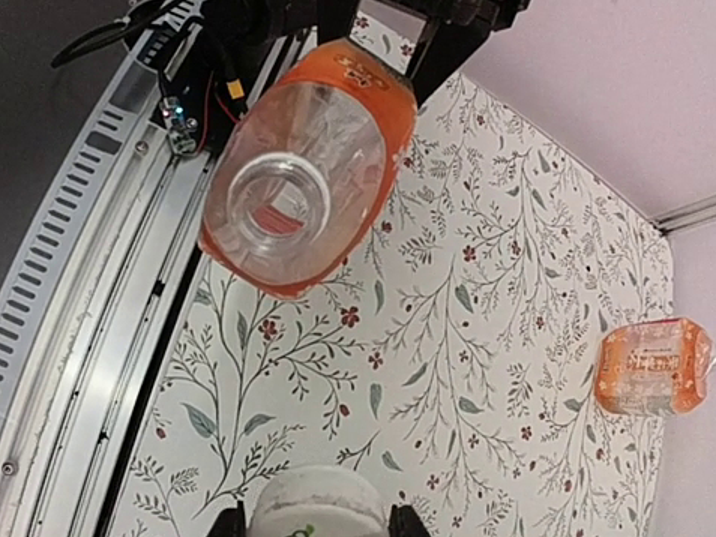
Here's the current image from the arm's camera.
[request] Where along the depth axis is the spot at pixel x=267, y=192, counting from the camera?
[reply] 15.0cm
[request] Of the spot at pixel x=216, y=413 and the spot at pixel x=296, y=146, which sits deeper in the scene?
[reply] the spot at pixel x=216, y=413
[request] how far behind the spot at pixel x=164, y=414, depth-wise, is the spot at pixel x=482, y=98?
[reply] 26.0cm
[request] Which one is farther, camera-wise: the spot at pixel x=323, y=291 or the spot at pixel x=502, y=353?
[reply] the spot at pixel x=502, y=353
